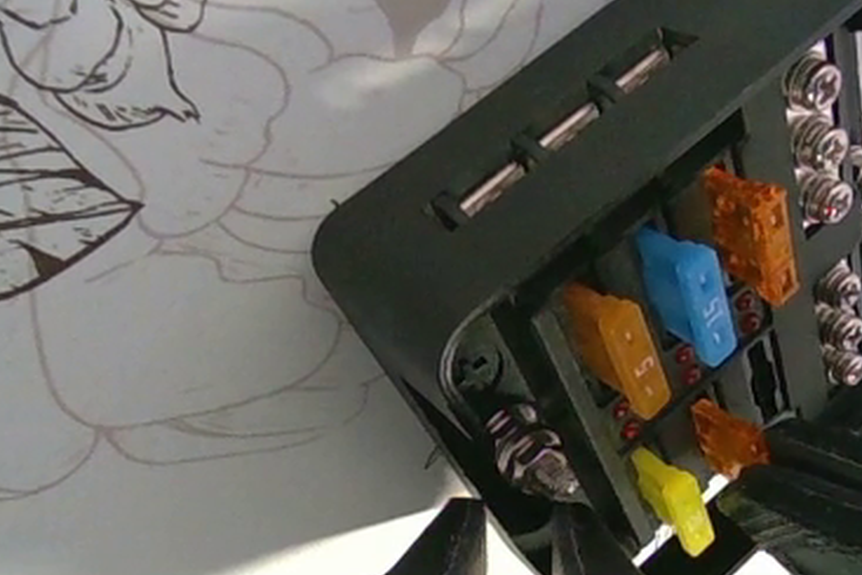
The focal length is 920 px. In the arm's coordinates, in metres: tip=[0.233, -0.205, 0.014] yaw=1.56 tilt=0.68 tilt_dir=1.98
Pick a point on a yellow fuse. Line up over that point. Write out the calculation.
Yellow fuse: pixel (670, 486)
Going straight down, the gripper lands at: (488, 517)
Offset right in the image ≈ 0.018 m
Offset up in the image ≈ 0.013 m
Image right, in the arm's axes = (cos(yaw), sin(yaw)) = (cos(1.56), sin(1.56)) = (0.011, 1.000)
Image up, in the arm's axes = (-sin(yaw), cos(yaw)) = (-1.000, 0.011)
Move = offset right * image right + offset up * image up = 0.018 * (0.011, 1.000) + 0.013 * (-1.000, 0.011) = (-0.013, 0.018) m
New position = tip + move = (0.233, -0.205) + (-0.013, 0.018) = (0.220, -0.187) m
Distance to move = sqrt((-0.013)^2 + 0.018^2) = 0.022 m
Lined up to begin with (within 0.02 m)? 0.022 >= 0.02, so no
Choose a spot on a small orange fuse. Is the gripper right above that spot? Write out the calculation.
Small orange fuse: pixel (731, 444)
Going straight down, the gripper lands at: (488, 517)
Offset right in the image ≈ 0.029 m
Offset up in the image ≈ 0.015 m
Image right, in the arm's axes = (cos(yaw), sin(yaw)) = (cos(1.56), sin(1.56)) = (0.011, 1.000)
Image up, in the arm's axes = (-sin(yaw), cos(yaw)) = (-1.000, 0.011)
Move = offset right * image right + offset up * image up = 0.029 * (0.011, 1.000) + 0.015 * (-1.000, 0.011) = (-0.015, 0.029) m
New position = tip + move = (0.233, -0.205) + (-0.015, 0.029) = (0.218, -0.176) m
Distance to move = sqrt((-0.015)^2 + 0.029^2) = 0.033 m
Lined up (within 0.02 m)? 0.033 >= 0.02, so no
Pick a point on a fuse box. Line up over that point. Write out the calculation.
Fuse box: pixel (628, 268)
Going straight down, the gripper lands at: (488, 517)
Offset right in the image ≈ 0.012 m
Offset up in the image ≈ 0.047 m
Image right, in the arm's axes = (cos(yaw), sin(yaw)) = (cos(1.56), sin(1.56)) = (0.011, 1.000)
Image up, in the arm's axes = (-sin(yaw), cos(yaw)) = (-1.000, 0.011)
Move = offset right * image right + offset up * image up = 0.012 * (0.011, 1.000) + 0.047 * (-1.000, 0.011) = (-0.047, 0.013) m
New position = tip + move = (0.233, -0.205) + (-0.047, 0.013) = (0.186, -0.192) m
Distance to move = sqrt((-0.047)^2 + 0.013^2) = 0.049 m
Lined up to begin with (within 0.02 m)? 0.049 >= 0.02, so no
